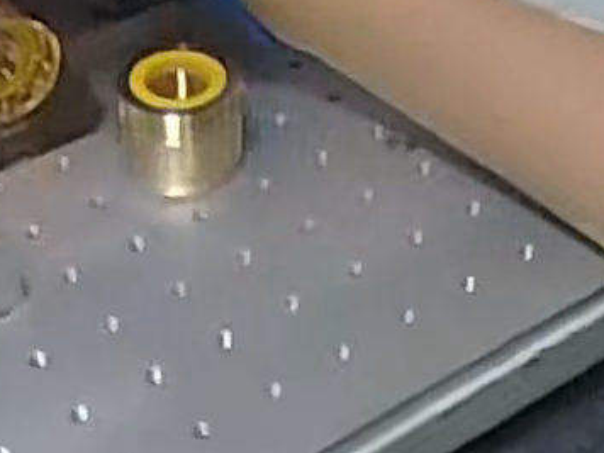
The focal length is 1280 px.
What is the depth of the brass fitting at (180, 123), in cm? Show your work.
Opposite edges: (180, 46), (180, 200)
Actual size ≈ 5.2 cm
Apparent size = 200 − 46 = 154 px
Depth = focal length × actual size / apparent size = 1280 × 5.2 / 154 = 43.2 cm
